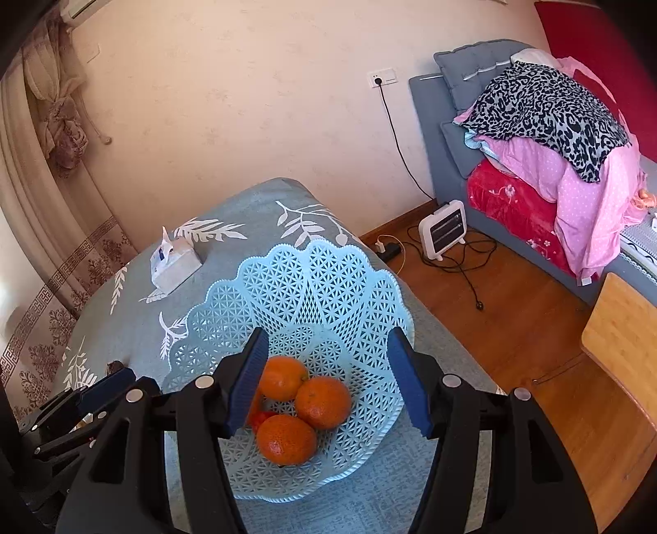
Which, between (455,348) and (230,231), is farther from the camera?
(230,231)

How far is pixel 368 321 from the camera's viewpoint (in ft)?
0.63

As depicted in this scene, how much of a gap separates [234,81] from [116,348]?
3.675 ft

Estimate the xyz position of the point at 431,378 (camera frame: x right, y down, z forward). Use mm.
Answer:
(37, 38, 78)

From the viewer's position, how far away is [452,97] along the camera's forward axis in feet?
3.33

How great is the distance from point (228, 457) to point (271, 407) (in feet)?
0.19

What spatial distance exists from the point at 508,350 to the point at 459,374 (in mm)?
884

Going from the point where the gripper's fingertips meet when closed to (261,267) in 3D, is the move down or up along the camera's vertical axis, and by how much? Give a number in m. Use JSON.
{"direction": "up", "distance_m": 0.039}

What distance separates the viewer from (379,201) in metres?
1.41

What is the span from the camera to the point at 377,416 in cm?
12.8

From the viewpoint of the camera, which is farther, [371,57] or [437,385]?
[371,57]

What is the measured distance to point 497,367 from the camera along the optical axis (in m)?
0.73

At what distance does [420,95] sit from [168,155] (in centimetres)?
133.3

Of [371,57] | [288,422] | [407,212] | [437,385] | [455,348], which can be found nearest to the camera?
[437,385]

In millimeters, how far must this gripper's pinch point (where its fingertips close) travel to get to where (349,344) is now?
80

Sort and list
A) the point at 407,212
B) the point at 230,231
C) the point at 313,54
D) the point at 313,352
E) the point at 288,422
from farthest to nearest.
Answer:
1. the point at 407,212
2. the point at 313,54
3. the point at 230,231
4. the point at 313,352
5. the point at 288,422

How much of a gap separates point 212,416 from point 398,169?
149.6 cm

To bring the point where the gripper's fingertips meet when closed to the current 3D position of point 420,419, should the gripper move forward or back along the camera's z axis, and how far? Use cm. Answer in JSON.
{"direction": "back", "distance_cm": 6.0}

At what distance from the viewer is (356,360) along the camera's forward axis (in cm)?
18.9

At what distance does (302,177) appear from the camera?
3.919 ft

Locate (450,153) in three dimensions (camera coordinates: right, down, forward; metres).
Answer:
(0.674, -0.628, 1.139)

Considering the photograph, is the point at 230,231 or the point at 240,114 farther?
the point at 240,114

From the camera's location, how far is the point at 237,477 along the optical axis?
0.12 meters

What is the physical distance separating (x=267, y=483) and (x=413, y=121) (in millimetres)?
1568

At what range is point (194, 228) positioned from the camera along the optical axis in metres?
0.53

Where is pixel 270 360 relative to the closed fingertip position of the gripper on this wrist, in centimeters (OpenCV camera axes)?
(-4.4, 3.3, 5.3)

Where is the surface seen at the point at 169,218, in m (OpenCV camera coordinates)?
(-0.767, -0.249, 1.054)
